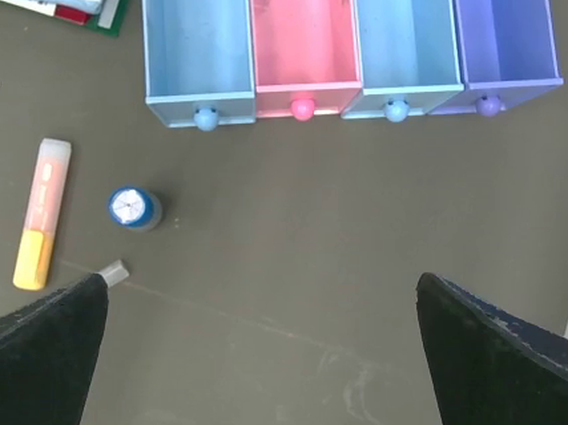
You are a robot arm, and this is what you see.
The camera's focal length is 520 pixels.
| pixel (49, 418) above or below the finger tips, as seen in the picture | below |
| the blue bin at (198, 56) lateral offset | left by 0.057 m |
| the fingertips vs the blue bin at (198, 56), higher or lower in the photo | lower |
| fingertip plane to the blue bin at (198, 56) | 0.293 m |
